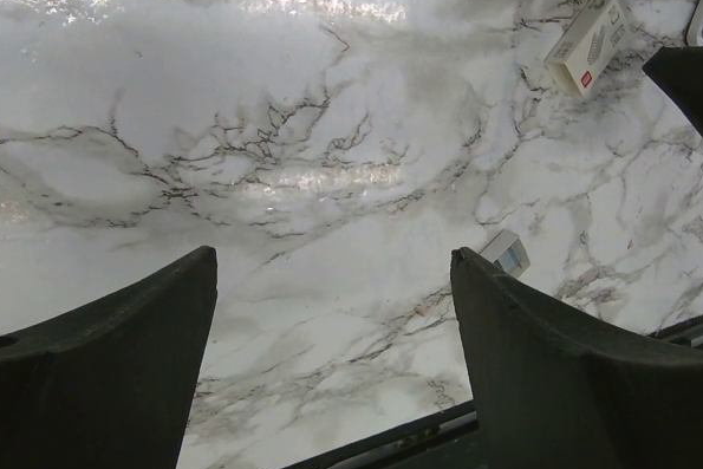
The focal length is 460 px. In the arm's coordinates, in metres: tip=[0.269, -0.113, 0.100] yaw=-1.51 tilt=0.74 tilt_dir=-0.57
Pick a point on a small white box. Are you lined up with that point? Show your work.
Small white box: pixel (599, 32)
Spot straight below the gripper: (254, 191)
Error right in the picture ≈ 0.214 m
Error up in the picture ≈ 0.076 m
Picture right, in the arm's axes = (cos(yaw), sin(yaw)) = (cos(-1.51), sin(-1.51)) = (0.061, -0.998)
Picture up, in the arm's axes = (-sin(yaw), cos(yaw)) = (0.998, 0.061)
Move = error right × picture right + error up × picture up = 0.214 × (0.061, -0.998) + 0.076 × (0.998, 0.061) = (0.089, -0.209) m
Target = tip + move = (0.269, -0.113) + (0.089, -0.209) = (0.358, -0.322) m
Length of the move = √(0.089² + (-0.209)²) = 0.227 m
Lined up (within 0.02 m)? 0.227 ≥ 0.02, so no
